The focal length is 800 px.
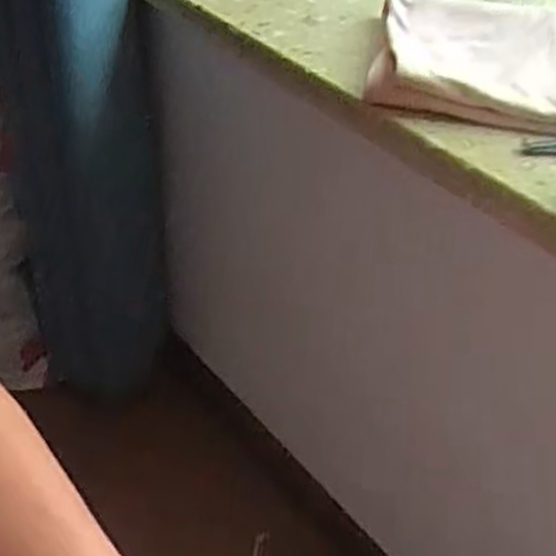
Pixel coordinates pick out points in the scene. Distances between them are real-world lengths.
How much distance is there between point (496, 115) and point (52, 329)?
814 mm

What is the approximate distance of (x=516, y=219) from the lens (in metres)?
0.67

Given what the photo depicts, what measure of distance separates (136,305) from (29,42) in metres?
0.43

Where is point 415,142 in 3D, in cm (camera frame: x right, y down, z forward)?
(12.0, -11.8, 70.0)

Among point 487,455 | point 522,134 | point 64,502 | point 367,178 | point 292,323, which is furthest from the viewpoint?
point 292,323

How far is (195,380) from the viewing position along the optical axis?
1240mm

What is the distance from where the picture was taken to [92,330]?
1250 mm

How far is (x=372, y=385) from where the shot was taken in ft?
3.51

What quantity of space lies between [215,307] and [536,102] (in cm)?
62.4

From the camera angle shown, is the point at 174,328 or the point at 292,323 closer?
the point at 292,323

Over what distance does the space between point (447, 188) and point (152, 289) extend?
631 millimetres

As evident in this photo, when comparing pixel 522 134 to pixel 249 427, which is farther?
pixel 249 427

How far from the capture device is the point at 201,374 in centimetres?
124.4

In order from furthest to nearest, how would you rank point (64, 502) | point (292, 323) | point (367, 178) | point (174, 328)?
point (174, 328) → point (292, 323) → point (367, 178) → point (64, 502)

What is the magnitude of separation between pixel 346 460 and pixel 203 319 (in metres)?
0.29

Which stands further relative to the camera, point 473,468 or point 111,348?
point 111,348

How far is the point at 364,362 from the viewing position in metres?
1.06

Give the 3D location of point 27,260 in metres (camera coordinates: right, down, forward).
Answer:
(-0.371, -0.026, 1.180)

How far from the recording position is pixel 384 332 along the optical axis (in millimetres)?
1012

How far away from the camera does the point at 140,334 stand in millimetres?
1256

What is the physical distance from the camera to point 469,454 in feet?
3.25

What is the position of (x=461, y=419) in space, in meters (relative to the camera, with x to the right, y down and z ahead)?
(0.218, 0.167, 0.977)

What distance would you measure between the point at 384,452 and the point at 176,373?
347mm
